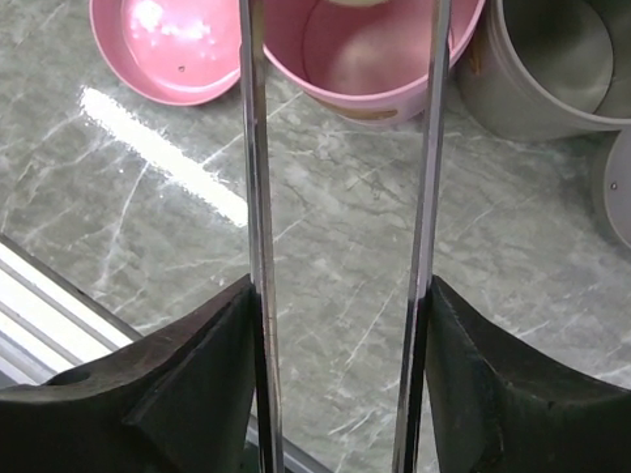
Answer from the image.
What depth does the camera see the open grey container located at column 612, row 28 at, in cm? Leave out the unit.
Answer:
31
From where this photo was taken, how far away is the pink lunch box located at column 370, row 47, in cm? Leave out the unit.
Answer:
36
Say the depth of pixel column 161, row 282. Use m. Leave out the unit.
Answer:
0.41
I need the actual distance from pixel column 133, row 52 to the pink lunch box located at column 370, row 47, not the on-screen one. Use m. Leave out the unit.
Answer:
0.17
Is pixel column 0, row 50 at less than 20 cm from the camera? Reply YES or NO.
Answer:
NO
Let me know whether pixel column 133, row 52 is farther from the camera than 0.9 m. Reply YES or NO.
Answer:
NO
